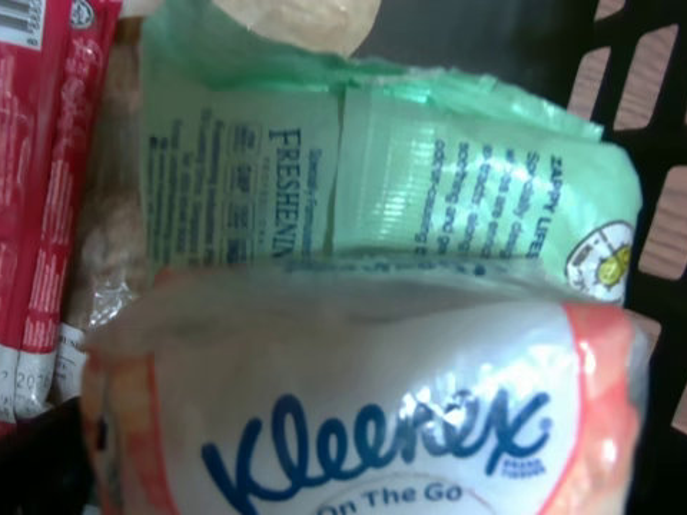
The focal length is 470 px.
How far are the gripper fingertips from the white barcode label at [20, 27] (inches)? Roughly is fine.
5 in

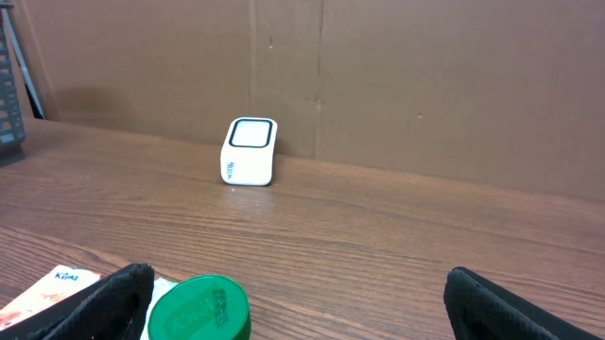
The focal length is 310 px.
How far are the gripper fingertips from the jar lid at [202, 311] (inches)? Roughly is fine.
6 in

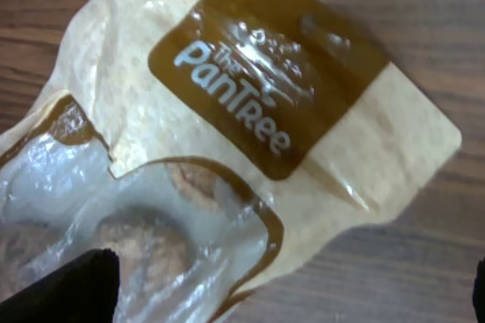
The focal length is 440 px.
How far are the gripper fingertips from the brown-and-cream packet at [228, 135] (inches)? Roughly is fine.
3 in

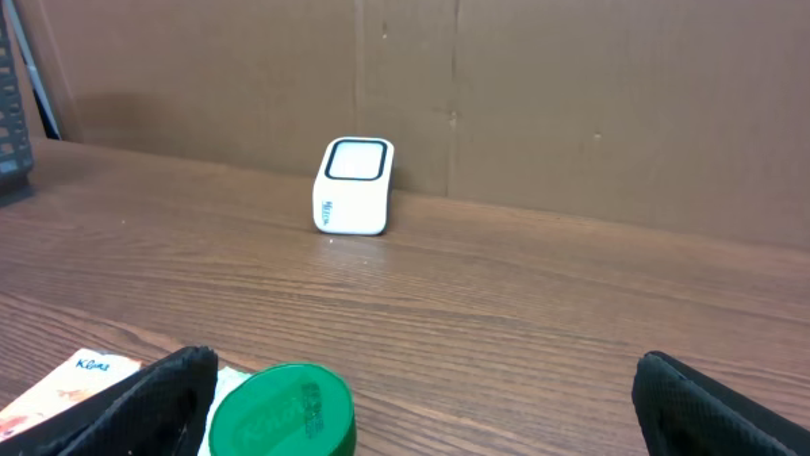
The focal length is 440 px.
How far are the gripper fingertips from the jar lid at [287, 414] (inches)? Roughly is fine.
6 in

